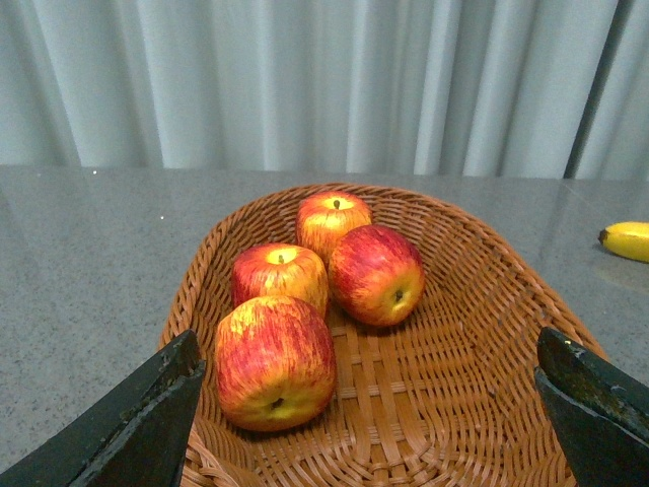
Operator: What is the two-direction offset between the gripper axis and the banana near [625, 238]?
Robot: right by 30.5 cm and down by 13.0 cm
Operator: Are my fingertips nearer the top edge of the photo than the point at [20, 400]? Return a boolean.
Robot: true
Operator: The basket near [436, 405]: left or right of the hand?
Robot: right
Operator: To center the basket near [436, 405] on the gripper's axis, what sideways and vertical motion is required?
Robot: right by 6.1 cm and down by 14.0 cm
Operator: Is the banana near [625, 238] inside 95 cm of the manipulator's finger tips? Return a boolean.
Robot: true
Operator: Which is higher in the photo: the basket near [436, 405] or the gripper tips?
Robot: the gripper tips
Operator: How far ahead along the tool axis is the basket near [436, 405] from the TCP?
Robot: 9.1 cm
